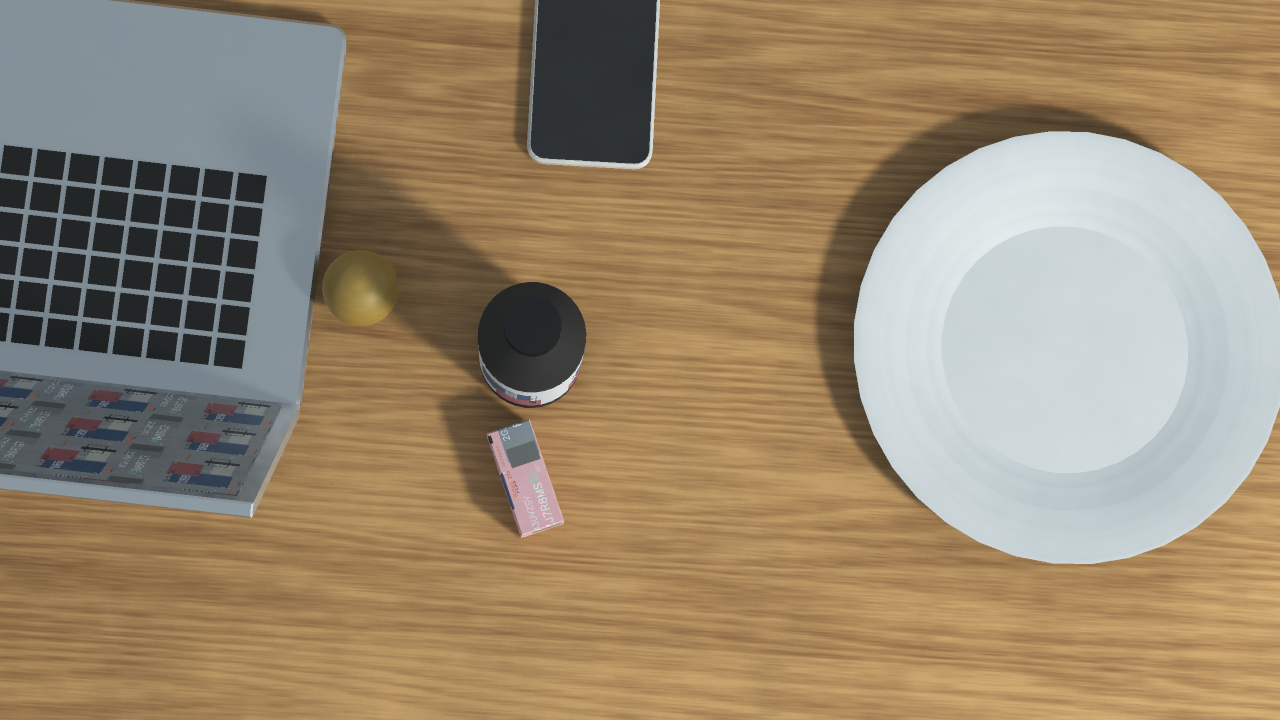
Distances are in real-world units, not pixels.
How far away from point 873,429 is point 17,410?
47.2cm

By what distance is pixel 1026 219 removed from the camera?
5.180 feet

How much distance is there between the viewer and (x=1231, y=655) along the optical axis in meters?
1.560

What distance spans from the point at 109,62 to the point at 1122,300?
59.6 cm

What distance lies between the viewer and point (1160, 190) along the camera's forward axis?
157.5 centimetres

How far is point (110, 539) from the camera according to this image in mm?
1537

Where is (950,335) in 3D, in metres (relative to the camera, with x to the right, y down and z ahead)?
(0.178, -0.014, 1.570)

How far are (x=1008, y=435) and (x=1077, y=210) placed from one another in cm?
13.7

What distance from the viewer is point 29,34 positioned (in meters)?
1.558

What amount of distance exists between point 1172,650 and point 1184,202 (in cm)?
25.7

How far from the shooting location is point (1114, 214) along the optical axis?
1.580 m

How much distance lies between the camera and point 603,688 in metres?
1.540

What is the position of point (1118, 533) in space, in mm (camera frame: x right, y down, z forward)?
(271, 98, 1549)

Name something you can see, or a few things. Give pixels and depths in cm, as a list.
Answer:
- ball [360,288]: 151.8 cm
- plate [1069,347]: 157.3 cm

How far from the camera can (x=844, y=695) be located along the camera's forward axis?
5.074 ft
